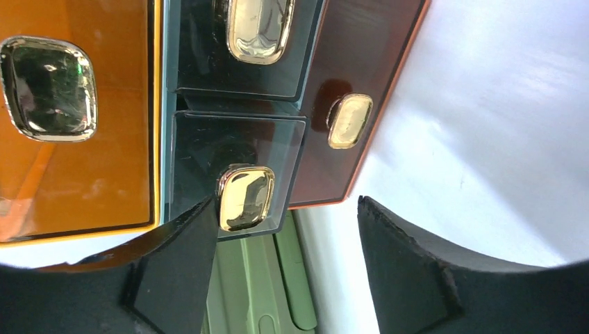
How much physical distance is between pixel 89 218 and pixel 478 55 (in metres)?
0.219

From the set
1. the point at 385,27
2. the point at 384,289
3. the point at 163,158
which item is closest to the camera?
the point at 384,289

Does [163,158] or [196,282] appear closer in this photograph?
[196,282]

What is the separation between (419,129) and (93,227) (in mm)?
196

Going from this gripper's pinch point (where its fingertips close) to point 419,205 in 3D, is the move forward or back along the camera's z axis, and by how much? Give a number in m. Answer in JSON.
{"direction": "forward", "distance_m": 0.047}

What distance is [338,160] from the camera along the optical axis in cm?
22.5

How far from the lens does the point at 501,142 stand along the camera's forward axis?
151mm

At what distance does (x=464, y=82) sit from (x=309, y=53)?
0.088m

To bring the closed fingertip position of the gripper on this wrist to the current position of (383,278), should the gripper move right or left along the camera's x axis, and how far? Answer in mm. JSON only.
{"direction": "right", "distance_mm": 34}

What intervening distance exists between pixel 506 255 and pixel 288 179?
12.3 centimetres

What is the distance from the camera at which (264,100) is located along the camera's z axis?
157 millimetres

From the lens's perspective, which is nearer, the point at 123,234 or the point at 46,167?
the point at 46,167

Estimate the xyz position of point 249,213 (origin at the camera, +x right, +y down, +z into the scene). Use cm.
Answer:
(-2.2, 2.3, 15.0)

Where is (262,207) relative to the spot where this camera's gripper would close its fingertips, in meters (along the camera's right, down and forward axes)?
(-0.014, 0.003, 0.004)

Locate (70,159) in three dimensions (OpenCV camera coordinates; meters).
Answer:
(-0.098, -0.004, 0.132)

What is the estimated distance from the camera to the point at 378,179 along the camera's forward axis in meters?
0.228

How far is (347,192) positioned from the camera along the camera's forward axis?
253 millimetres

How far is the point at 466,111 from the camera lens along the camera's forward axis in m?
0.166

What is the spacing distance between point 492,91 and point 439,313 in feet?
0.435

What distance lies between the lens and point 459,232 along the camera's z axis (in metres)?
0.174

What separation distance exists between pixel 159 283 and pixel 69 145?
3.50 inches

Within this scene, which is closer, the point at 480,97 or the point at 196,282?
the point at 196,282

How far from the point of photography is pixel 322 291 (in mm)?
302

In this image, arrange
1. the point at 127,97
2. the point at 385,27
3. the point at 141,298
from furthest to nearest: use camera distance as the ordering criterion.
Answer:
the point at 385,27
the point at 127,97
the point at 141,298

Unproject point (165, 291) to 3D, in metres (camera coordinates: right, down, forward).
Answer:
(-0.035, 0.034, 0.082)

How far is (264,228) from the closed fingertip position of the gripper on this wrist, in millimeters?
48

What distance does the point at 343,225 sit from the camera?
10.56 inches
